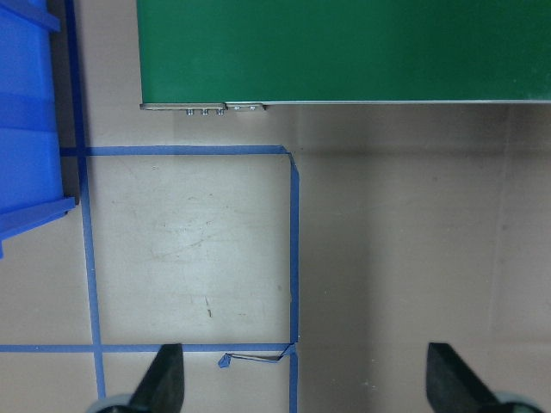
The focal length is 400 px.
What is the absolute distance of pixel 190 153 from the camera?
45.1 cm

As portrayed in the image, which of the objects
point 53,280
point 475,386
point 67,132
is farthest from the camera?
point 53,280

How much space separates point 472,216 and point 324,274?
185mm

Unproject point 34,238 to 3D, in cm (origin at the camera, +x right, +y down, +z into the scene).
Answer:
(-28.4, 3.6, 46.5)

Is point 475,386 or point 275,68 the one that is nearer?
point 475,386

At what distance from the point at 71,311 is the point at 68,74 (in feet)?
0.905

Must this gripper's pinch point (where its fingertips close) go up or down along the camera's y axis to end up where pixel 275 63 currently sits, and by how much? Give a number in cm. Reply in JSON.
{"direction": "up", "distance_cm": 19.1}

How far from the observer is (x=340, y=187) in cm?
45.8

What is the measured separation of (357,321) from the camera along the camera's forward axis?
48.5 centimetres

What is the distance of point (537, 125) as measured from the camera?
17.63 inches

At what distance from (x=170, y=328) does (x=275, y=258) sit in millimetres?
155

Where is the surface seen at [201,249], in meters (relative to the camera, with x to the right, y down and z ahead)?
(-0.089, 0.049, 0.469)

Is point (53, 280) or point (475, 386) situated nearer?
point (475, 386)

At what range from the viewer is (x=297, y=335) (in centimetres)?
48.7

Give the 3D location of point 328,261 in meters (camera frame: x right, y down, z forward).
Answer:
(0.060, 0.063, 0.473)

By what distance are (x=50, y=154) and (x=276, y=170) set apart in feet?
0.795

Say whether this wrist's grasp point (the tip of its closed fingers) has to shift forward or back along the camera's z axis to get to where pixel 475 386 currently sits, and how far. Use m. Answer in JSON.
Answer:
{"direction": "back", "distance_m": 0.046}

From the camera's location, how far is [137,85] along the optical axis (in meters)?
0.437

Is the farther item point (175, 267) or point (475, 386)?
point (175, 267)

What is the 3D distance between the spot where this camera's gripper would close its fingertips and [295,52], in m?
0.288

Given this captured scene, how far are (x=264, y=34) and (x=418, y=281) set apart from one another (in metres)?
0.326

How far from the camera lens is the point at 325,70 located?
14.52 inches

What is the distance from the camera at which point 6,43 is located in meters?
0.352

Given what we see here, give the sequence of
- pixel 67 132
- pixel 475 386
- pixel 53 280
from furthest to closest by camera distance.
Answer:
pixel 53 280 → pixel 67 132 → pixel 475 386

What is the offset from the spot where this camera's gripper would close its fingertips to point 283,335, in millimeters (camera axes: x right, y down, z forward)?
(-5, 99, 327)

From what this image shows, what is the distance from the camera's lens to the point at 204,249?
1.539 feet
